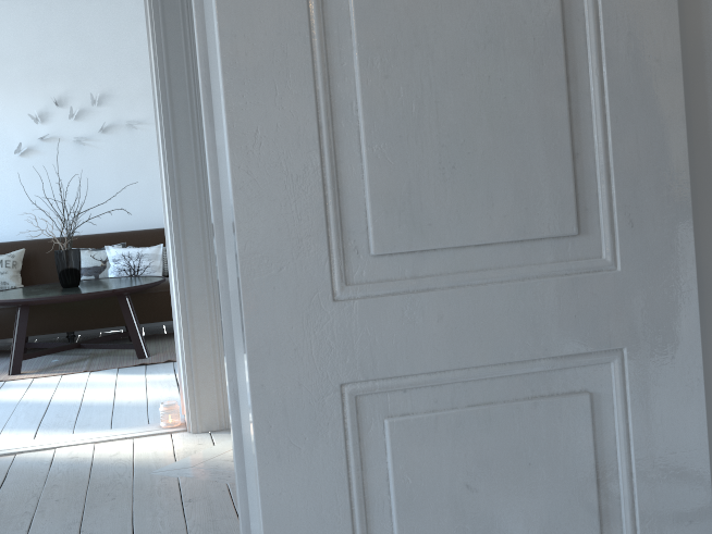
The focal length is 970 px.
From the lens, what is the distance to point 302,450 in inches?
51.3

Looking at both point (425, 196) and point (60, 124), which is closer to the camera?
point (425, 196)

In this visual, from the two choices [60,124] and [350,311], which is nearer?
[350,311]

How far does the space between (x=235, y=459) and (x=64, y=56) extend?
698 centimetres

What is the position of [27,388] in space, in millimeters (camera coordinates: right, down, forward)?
(-1971, 731, 5803)

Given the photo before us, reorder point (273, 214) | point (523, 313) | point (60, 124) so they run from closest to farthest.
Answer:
point (273, 214)
point (523, 313)
point (60, 124)

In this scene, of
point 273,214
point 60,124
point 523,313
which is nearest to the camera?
point 273,214

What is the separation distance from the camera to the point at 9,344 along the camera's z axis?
7.87 meters

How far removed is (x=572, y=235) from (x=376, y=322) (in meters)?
0.31

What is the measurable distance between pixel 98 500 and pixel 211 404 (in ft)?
3.13

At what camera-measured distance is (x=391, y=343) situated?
132 centimetres

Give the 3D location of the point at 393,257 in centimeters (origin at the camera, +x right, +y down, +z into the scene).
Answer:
(5, -1, 132)

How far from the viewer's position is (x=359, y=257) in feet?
4.30

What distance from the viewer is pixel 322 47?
1.28m

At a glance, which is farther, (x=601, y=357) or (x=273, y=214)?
(x=601, y=357)

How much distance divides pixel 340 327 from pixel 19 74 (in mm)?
7303

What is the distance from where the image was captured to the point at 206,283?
4.30 m

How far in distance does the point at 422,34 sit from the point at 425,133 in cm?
13

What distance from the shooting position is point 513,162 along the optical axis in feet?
4.41

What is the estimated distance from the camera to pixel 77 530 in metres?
3.15

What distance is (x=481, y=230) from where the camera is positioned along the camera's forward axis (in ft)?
4.40

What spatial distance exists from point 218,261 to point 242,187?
0.38 metres

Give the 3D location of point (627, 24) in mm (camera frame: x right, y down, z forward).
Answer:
(388, -347, 1371)
